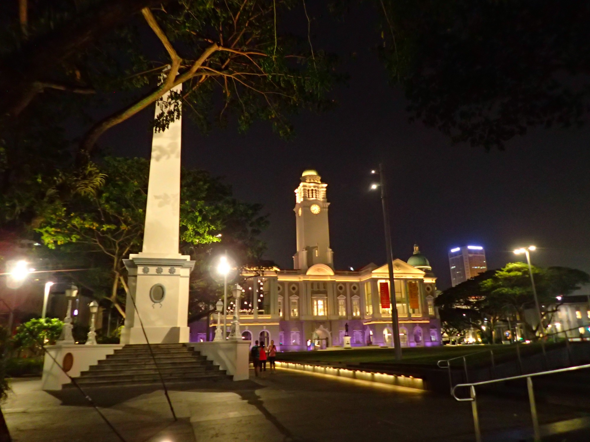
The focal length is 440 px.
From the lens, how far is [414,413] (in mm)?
8336

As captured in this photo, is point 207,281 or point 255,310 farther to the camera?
point 255,310

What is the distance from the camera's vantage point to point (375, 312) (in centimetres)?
6481

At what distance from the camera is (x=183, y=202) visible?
23531 millimetres

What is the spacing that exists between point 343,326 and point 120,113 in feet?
197

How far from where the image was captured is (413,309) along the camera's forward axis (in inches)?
2653

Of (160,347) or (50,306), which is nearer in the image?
(160,347)

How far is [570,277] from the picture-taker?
160 ft

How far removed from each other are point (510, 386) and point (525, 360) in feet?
10.9

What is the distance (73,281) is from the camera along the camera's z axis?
1212 inches

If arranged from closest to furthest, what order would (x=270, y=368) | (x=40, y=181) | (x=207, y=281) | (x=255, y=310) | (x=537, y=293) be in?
(x=40, y=181)
(x=270, y=368)
(x=207, y=281)
(x=537, y=293)
(x=255, y=310)

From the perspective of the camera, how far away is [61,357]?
14938 millimetres

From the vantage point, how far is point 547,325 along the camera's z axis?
49.7 metres

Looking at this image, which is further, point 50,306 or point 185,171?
point 50,306

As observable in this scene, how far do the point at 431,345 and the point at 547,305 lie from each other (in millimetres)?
21234

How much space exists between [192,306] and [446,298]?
139 ft

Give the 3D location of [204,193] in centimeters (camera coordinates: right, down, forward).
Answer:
(-517, -159, 2494)

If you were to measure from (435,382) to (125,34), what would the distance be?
508 inches

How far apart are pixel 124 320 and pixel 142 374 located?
5.48m

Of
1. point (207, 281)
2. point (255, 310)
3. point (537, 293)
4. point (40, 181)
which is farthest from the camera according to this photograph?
point (255, 310)

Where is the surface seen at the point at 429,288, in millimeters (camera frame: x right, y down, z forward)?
(21913, 10920, 70938)

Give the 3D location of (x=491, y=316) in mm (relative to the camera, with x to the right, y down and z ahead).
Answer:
(26962, 13086, 59781)

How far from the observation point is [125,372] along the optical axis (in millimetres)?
14906
